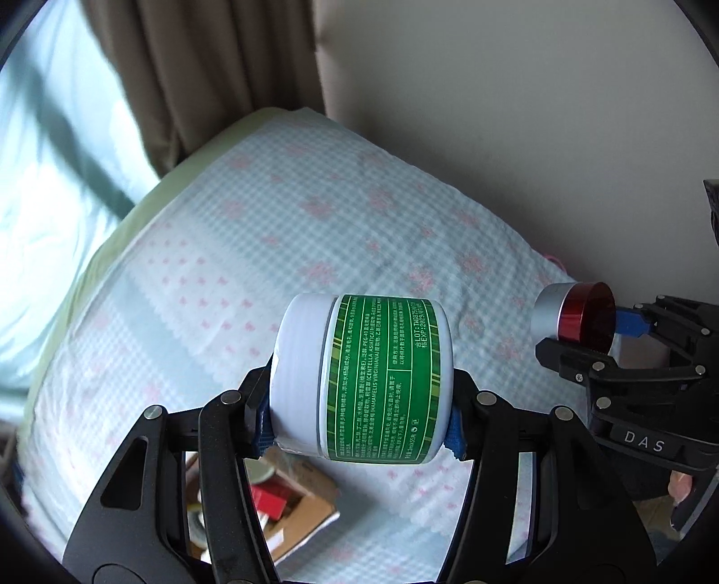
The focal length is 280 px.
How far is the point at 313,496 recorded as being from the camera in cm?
23.9

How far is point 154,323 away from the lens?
1.248 ft

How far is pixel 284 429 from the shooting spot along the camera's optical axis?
77 mm

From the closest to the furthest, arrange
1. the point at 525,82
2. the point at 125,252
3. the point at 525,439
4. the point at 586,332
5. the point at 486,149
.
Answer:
the point at 525,439, the point at 586,332, the point at 525,82, the point at 125,252, the point at 486,149

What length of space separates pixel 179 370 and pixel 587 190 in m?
0.833

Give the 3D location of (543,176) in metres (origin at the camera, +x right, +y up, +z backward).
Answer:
(0.397, 0.212, -0.472)

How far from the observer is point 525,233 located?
62.2cm

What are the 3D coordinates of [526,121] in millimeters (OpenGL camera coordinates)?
(327, 302, -407)

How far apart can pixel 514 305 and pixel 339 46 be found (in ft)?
2.311

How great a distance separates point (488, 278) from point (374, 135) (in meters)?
0.519

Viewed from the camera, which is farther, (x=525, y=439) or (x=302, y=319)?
(x=302, y=319)

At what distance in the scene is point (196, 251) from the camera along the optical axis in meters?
0.431

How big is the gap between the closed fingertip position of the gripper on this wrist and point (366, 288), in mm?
297

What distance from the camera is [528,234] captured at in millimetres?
617

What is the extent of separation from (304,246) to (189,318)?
0.756ft

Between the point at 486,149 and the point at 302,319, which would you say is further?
the point at 486,149

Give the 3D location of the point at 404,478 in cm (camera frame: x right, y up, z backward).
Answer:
(6.6, -30.2, -32.5)

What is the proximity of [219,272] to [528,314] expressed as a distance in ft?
1.762

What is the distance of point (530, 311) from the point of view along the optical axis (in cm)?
42.1

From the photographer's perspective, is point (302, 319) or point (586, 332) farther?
point (586, 332)

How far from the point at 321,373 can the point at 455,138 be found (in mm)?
637

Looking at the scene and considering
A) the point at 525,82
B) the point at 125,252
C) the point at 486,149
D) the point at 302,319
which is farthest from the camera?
the point at 486,149

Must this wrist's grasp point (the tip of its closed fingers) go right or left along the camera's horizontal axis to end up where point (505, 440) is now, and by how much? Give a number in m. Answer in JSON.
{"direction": "right", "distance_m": 0.038}

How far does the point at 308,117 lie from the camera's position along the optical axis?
58.4 cm

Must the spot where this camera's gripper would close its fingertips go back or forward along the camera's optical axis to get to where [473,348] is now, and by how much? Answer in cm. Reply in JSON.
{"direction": "forward", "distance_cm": 26.9}

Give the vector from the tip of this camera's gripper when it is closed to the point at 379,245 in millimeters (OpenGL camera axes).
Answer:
(34, 84, -319)

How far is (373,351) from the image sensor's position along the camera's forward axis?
81 millimetres
